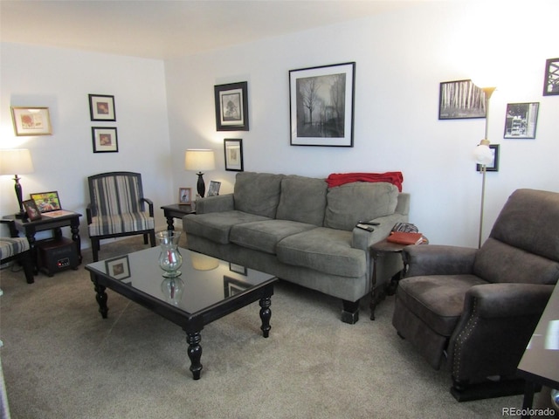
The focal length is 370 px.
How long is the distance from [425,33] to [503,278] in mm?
2079

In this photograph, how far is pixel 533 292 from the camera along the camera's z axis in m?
1.83

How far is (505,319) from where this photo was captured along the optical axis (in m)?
1.86

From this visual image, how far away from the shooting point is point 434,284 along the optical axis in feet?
7.46

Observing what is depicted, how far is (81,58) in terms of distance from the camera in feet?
14.5

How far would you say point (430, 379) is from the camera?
211 cm

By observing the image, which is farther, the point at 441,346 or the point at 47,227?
the point at 47,227

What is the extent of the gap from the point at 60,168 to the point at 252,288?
10.8 feet

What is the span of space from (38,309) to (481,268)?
3.37m

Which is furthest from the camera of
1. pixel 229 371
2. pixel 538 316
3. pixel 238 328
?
pixel 238 328

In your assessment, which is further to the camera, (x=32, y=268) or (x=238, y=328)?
(x=32, y=268)

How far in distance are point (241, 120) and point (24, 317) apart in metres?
2.95

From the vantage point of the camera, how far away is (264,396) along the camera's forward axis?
1.98 meters

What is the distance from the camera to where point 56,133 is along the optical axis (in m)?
4.30

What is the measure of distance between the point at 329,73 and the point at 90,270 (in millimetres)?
2775

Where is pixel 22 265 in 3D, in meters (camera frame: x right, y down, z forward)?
(-2.68, 0.59, 3.87)

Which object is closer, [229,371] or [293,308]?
[229,371]

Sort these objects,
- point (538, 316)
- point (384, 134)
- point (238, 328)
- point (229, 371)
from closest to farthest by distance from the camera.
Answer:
point (538, 316)
point (229, 371)
point (238, 328)
point (384, 134)

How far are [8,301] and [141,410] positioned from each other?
6.82ft

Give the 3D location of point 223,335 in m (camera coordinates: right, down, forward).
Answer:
(-0.39, 0.88, 2.58)

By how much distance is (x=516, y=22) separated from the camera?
270cm

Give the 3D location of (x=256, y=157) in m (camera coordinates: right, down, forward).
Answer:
(-0.28, -0.63, 4.50)

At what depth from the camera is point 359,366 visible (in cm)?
224
